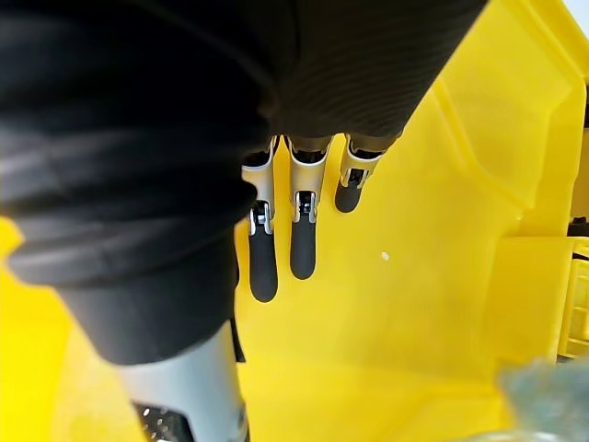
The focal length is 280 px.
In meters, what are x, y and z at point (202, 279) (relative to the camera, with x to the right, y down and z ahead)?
(-0.019, 0.011, 0.062)

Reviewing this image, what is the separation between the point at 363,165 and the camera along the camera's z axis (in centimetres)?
12.8

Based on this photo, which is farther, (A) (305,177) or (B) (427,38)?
(A) (305,177)

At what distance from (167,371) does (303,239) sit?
0.103 meters

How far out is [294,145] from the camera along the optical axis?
11.2 cm

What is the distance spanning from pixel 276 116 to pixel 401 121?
0.127 feet

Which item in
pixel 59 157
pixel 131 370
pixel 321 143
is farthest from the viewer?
pixel 321 143

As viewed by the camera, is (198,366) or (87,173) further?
(198,366)

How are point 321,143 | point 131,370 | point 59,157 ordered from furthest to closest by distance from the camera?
point 321,143 → point 131,370 → point 59,157

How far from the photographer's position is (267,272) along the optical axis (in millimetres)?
155

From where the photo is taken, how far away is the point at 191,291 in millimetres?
62

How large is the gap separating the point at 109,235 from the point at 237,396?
0.064 m

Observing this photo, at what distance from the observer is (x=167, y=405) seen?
71 millimetres

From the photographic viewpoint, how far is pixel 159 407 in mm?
71

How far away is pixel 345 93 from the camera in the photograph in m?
0.069

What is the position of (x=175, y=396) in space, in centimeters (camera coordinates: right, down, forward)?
(-2.8, 4.2, 7.0)

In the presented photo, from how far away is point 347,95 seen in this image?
0.069 meters

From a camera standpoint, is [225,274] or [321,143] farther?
[321,143]

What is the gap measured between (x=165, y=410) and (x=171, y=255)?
0.045 m

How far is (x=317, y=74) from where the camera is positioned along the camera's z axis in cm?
6.2

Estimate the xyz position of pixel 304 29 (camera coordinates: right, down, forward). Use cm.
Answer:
(0.3, -3.7, 5.1)

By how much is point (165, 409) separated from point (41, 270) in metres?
0.046

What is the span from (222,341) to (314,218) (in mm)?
95
